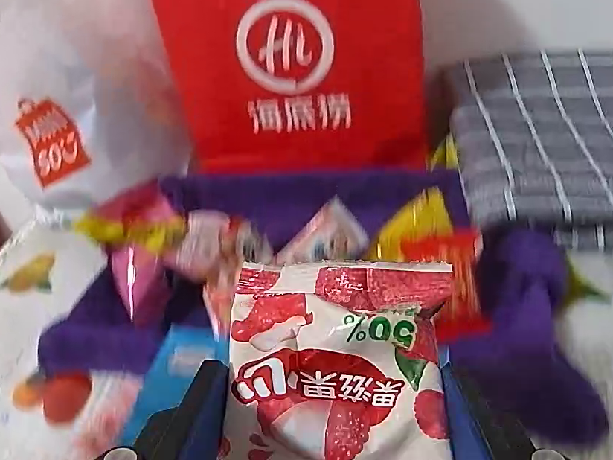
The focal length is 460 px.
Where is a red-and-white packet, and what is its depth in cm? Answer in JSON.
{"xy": [335, 403], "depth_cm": 10.2}
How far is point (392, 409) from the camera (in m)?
0.10
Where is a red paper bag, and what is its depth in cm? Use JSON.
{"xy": [289, 17], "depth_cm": 33.7}
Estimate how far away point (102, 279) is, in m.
0.34
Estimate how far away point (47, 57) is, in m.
0.34
